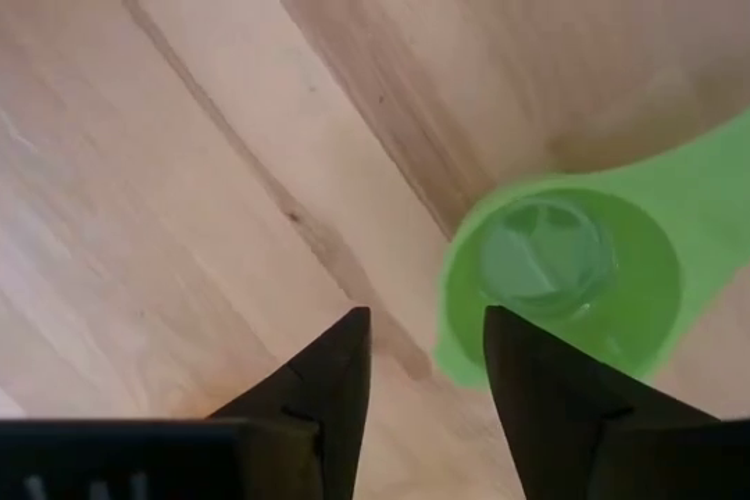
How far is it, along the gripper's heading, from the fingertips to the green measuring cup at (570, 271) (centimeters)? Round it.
5 cm
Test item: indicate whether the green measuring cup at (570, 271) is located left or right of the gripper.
Right
